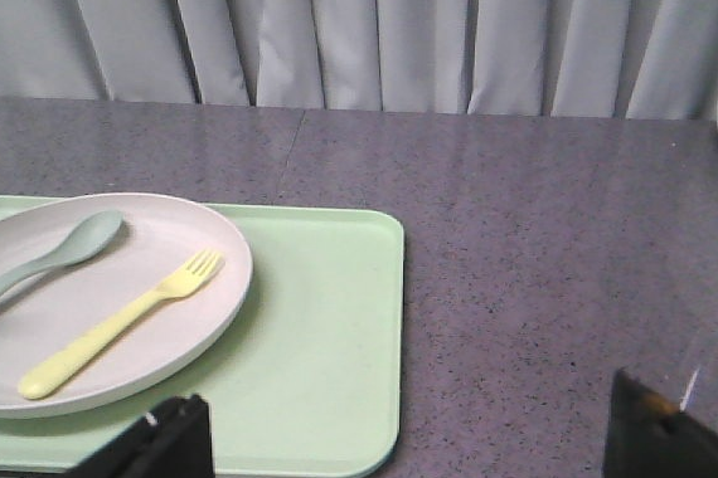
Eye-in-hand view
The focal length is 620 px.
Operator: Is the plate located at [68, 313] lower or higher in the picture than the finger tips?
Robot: higher
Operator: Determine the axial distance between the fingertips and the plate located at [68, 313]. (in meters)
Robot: 0.295
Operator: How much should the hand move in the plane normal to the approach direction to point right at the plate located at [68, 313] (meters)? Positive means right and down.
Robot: [-0.230, 0.111]
